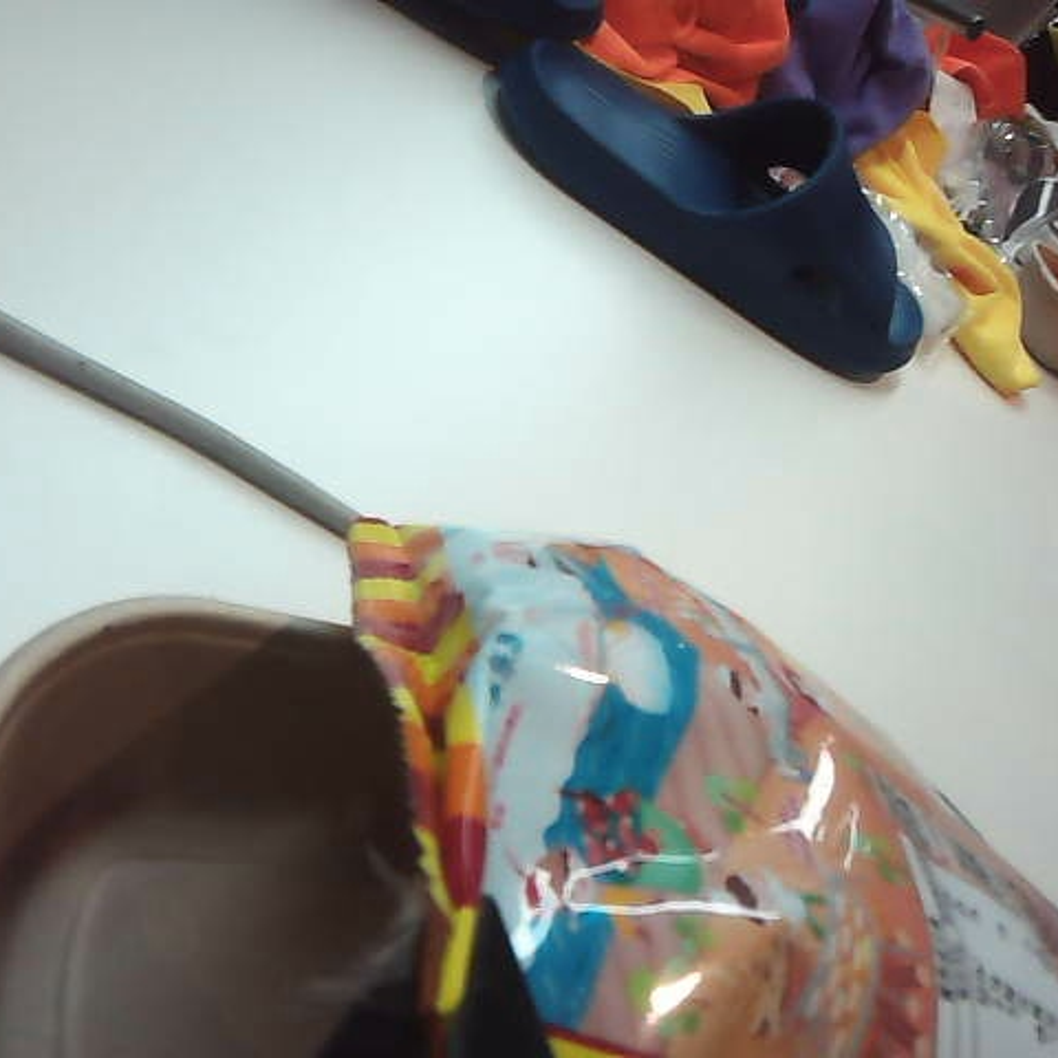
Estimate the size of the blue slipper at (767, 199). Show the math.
Real size ≈ 25.7 cm
Edges: (542, 41), (917, 305)
Size in the image = √((917 − 542)² + (305 − 41)²) = 459 px
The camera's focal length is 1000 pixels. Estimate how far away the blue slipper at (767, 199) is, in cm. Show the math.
Depth = focal length × real size ÷ size in the image = 1000 × 25.7 ÷ 459 = 56.0 cm
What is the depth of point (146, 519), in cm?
24.6
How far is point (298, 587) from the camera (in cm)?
26.1
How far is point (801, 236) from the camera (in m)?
0.494
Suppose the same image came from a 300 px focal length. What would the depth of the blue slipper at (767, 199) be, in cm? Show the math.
Depth = focal length × real size ÷ size in the image = 300 × 25.7 ÷ 459 = 16.8 cm
